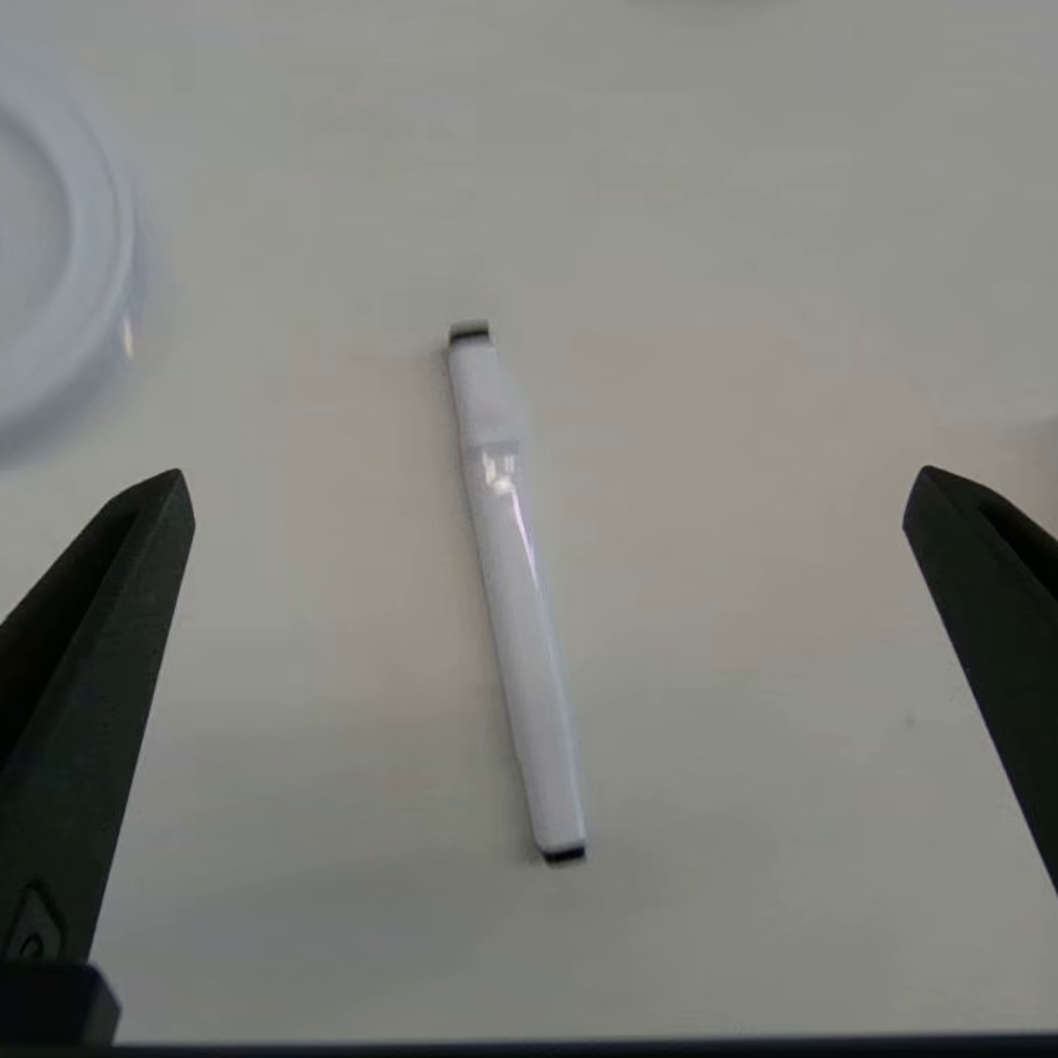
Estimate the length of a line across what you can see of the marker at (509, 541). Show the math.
Physical size: about 15.6 cm
Edge pixels: (477, 322), (556, 862)
Size in pixels = sqrt((556 - 477)^2 + (862 - 322)^2) = 546 px
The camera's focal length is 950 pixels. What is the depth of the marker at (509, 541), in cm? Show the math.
Depth = focal length * physical size / size in pixels = 950 * 15.6 / 546 = 27.1 cm
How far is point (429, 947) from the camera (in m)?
0.26
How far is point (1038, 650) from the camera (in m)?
0.09
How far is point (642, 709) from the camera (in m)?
0.28
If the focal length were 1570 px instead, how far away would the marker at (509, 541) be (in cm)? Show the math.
Depth = focal length * physical size / size in pixels = 1570 * 15.6 / 546 = 44.9 cm
